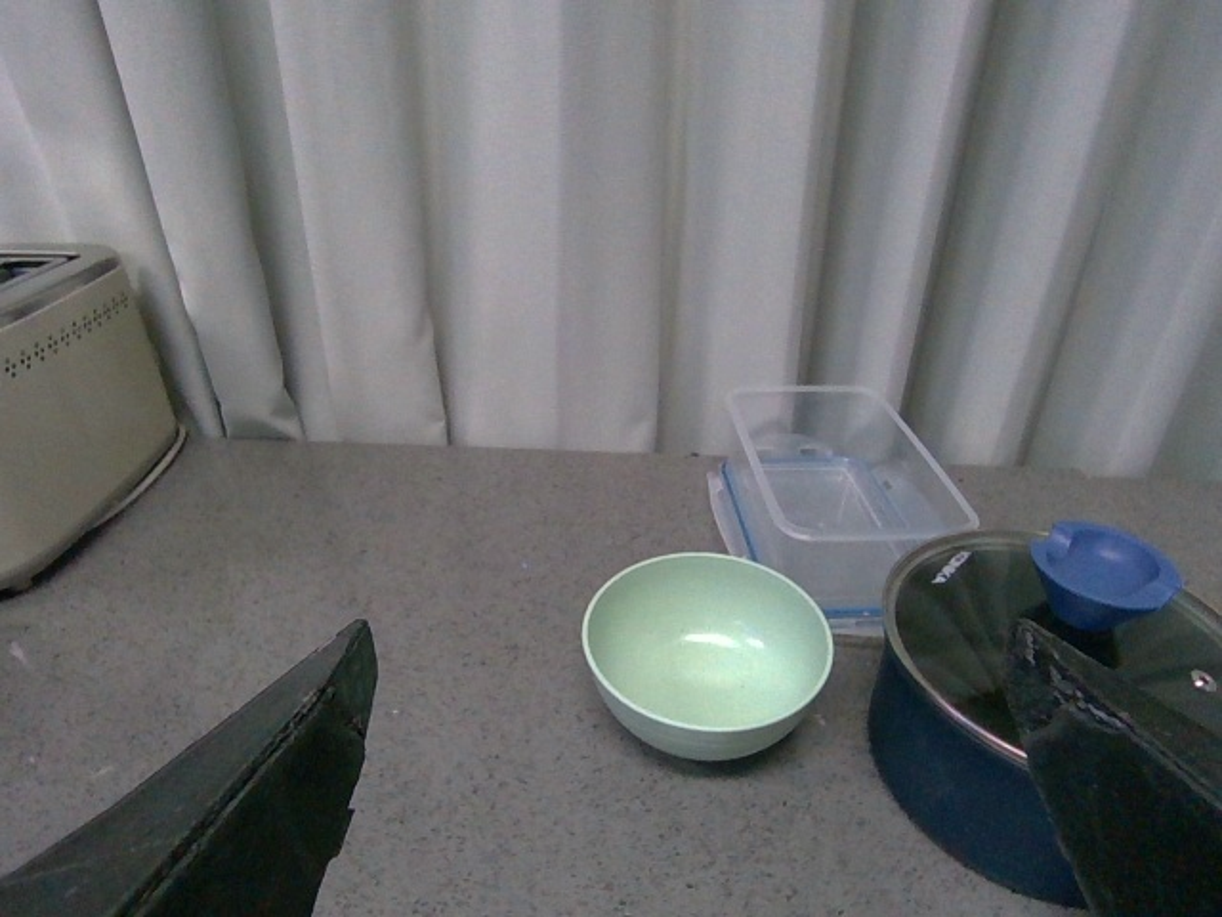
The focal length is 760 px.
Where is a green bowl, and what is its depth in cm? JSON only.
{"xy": [707, 644], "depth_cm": 47.4}
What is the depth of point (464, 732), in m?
0.428
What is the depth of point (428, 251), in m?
0.627
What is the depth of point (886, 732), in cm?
39.4
